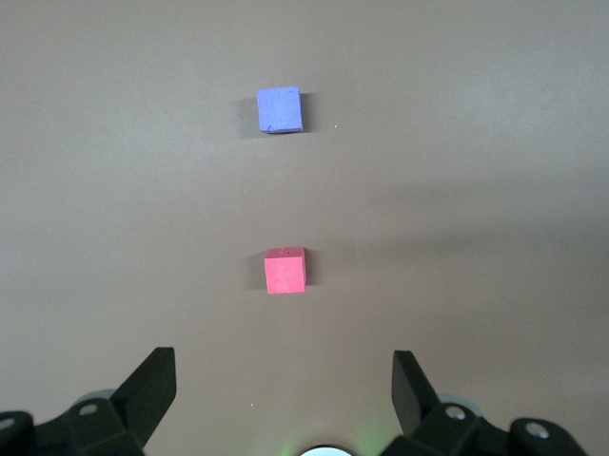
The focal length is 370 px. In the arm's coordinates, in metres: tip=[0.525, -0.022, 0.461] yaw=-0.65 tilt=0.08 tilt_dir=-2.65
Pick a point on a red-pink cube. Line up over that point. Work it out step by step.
Red-pink cube: at (284, 263)
Spot straight below the gripper: (310, 225)
Error right in the picture ≈ -0.041 m
Error up in the picture ≈ -0.052 m
Picture right, in the arm's axes = (cos(yaw), sin(yaw)) = (cos(-0.65), sin(-0.65)) = (0.796, -0.605)
Picture up, in the arm's axes = (-sin(yaw), cos(yaw)) = (0.605, 0.796)
Move = error right × picture right + error up × picture up = -0.041 × (0.796, -0.605) + (-0.052) × (0.605, 0.796) = (-0.064, -0.017) m
Target = tip + move = (0.525, -0.022) + (-0.064, -0.017) = (0.461, -0.039) m
Length of the move = √((-0.064)² + (-0.017)²) = 0.066 m
Lined up already (within 0.02 m)? 0.066 ≥ 0.02, so no
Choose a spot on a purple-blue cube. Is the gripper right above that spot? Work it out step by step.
Purple-blue cube: at (280, 114)
Spot straight below the gripper: (310, 225)
Error right in the picture ≈ -0.039 m
Error up in the picture ≈ 0.172 m
Picture right, in the arm's axes = (cos(yaw), sin(yaw)) = (cos(-0.65), sin(-0.65)) = (0.796, -0.605)
Picture up, in the arm's axes = (-sin(yaw), cos(yaw)) = (0.605, 0.796)
Move = error right × picture right + error up × picture up = -0.039 × (0.796, -0.605) + 0.172 × (0.605, 0.796) = (0.073, 0.161) m
Target = tip + move = (0.525, -0.022) + (0.073, 0.161) = (0.598, 0.139) m
Length of the move = √(0.073² + 0.161²) = 0.177 m
Lined up (within 0.02 m)? 0.177 ≥ 0.02, so no
